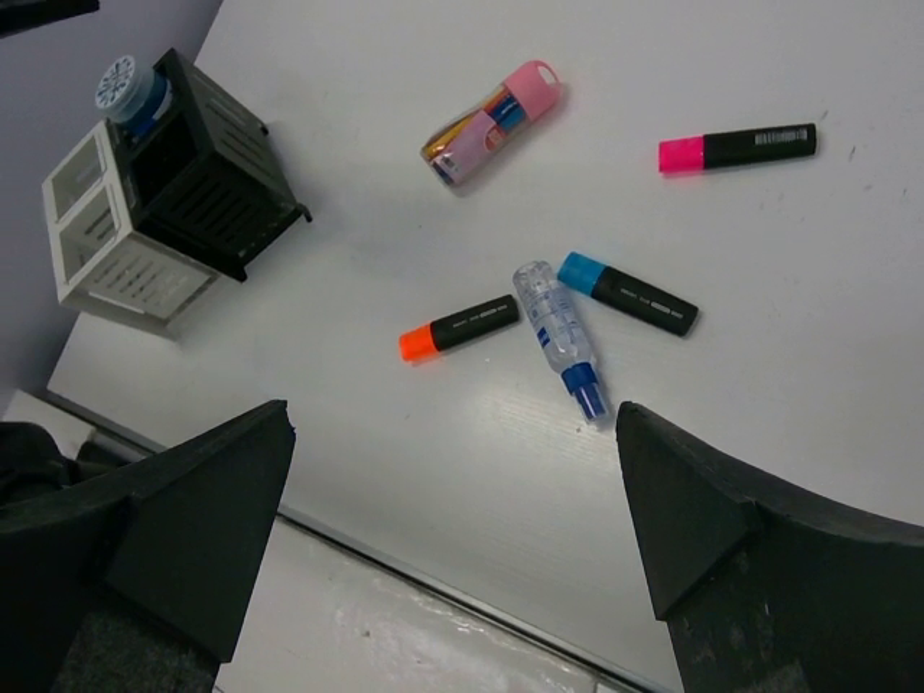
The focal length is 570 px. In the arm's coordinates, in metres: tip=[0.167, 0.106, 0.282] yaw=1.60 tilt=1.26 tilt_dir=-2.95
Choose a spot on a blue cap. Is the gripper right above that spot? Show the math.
Blue cap: at (579, 273)
Where the gripper would land: (645, 498)
Offset right in the image ≈ -0.029 m
Offset up in the image ≈ 0.162 m
Image right, in the arm's axes = (cos(yaw), sin(yaw)) = (cos(1.60), sin(1.60)) = (-0.029, 1.000)
Image up, in the arm's axes = (-sin(yaw), cos(yaw)) = (-1.000, -0.029)
Move = offset right × image right + offset up × image up = -0.029 × (-0.029, 1.000) + 0.162 × (-1.000, -0.029) = (-0.161, -0.034) m
Target = tip + move = (0.167, 0.106) + (-0.161, -0.034) = (0.006, 0.072) m
Distance to move = √((-0.161)² + (-0.034)²) = 0.165 m
Lined up (within 0.02 m)? 0.165 ≥ 0.02, so no
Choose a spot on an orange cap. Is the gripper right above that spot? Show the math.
Orange cap: at (415, 342)
Where the gripper would land: (645, 498)
Offset right in the image ≈ -0.171 m
Offset up in the image ≈ 0.129 m
Image right, in the arm's axes = (cos(yaw), sin(yaw)) = (cos(1.60), sin(1.60)) = (-0.029, 1.000)
Image up, in the arm's axes = (-sin(yaw), cos(yaw)) = (-1.000, -0.029)
Move = offset right × image right + offset up × image up = -0.171 × (-0.029, 1.000) + 0.129 × (-1.000, -0.029) = (-0.124, -0.175) m
Target = tip + move = (0.167, 0.106) + (-0.124, -0.175) = (0.043, -0.069) m
Distance to move = √((-0.124)² + (-0.175)²) = 0.214 m
Lined up (within 0.02 m)? 0.214 ≥ 0.02, so no
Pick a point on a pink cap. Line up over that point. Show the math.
Pink cap: at (534, 85)
Where the gripper would land: (645, 498)
Offset right in the image ≈ -0.051 m
Offset up in the image ≈ 0.337 m
Image right, in the arm's axes = (cos(yaw), sin(yaw)) = (cos(1.60), sin(1.60)) = (-0.029, 1.000)
Image up, in the arm's axes = (-sin(yaw), cos(yaw)) = (-1.000, -0.029)
Move = offset right × image right + offset up × image up = -0.051 × (-0.029, 1.000) + 0.337 × (-1.000, -0.029) = (-0.336, -0.061) m
Target = tip + move = (0.167, 0.106) + (-0.336, -0.061) = (-0.169, 0.045) m
Distance to move = √((-0.336)² + (-0.061)²) = 0.341 m
Already lined up (within 0.02 m)? 0.341 ≥ 0.02, so no
